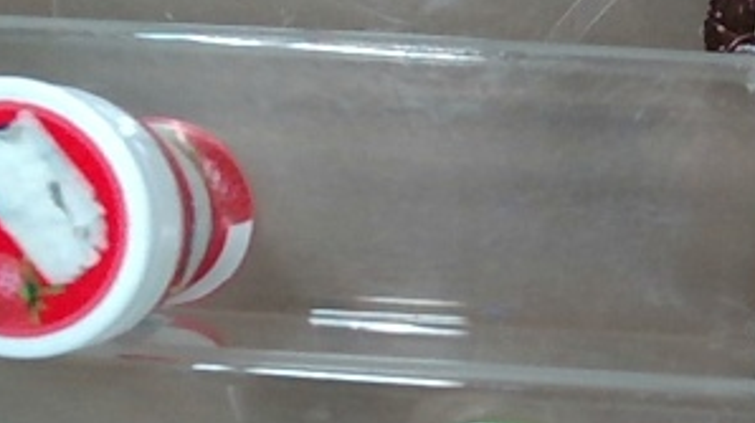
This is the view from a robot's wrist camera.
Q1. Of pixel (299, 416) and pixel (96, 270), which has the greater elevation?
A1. pixel (96, 270)

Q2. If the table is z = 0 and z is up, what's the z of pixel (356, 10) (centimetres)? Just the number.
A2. 0.0

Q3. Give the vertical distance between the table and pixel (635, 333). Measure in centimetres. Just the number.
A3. 5.8

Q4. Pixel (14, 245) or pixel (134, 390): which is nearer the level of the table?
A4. pixel (134, 390)

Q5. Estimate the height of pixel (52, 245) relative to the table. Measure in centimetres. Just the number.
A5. 17.3

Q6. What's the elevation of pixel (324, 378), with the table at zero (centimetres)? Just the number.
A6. 14.3

